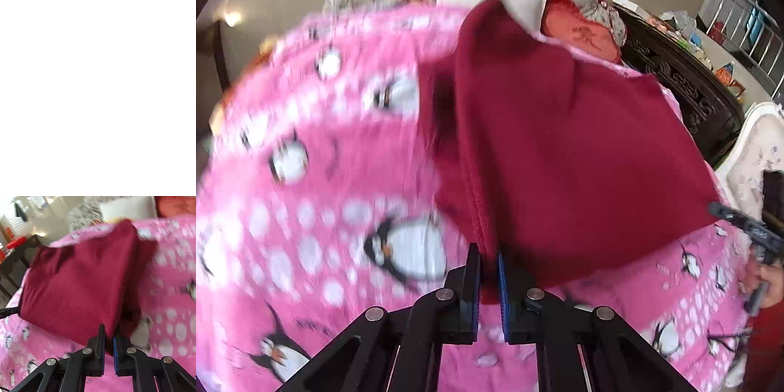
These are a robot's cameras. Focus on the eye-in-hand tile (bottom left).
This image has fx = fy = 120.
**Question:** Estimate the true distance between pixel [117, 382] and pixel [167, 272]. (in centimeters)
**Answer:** Around 16.6 centimeters

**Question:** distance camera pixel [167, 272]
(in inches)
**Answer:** Around 6.0 inches

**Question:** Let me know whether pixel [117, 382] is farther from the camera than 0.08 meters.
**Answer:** Yes

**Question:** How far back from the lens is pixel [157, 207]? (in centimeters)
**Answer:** Around 53.0 centimeters

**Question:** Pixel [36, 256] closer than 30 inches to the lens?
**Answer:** Yes

